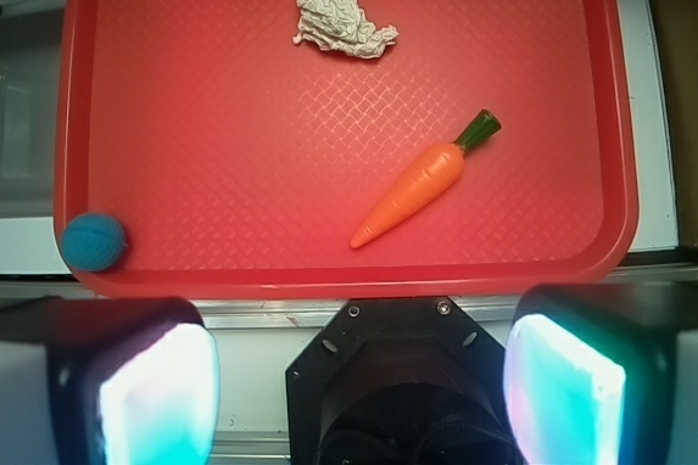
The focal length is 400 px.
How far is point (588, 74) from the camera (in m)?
0.286
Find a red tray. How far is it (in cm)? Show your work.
Location: (219, 185)
Edge pixels: (58, 102), (626, 82)
Span in the image = √((626 - 58)² + (102 - 82)²) = 568 px
Real span ≈ 41.1 cm
Distance = focal length × real span / span in the image = 400 × 41.1 / 568 = 28.9 cm
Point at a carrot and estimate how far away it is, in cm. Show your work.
Location: (422, 185)
Edge pixels: (351, 244), (495, 118)
Span in the image = √((495 - 351)² + (244 - 118)²) = 191 px
Real span ≈ 12.9 cm
Distance = focal length × real span / span in the image = 400 × 12.9 / 191 = 27.0 cm
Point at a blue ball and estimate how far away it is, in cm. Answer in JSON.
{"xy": [94, 241], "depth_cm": 26.1}
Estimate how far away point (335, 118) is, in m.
0.287
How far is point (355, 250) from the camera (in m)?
0.278
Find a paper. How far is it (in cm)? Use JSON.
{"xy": [342, 22], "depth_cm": 28.0}
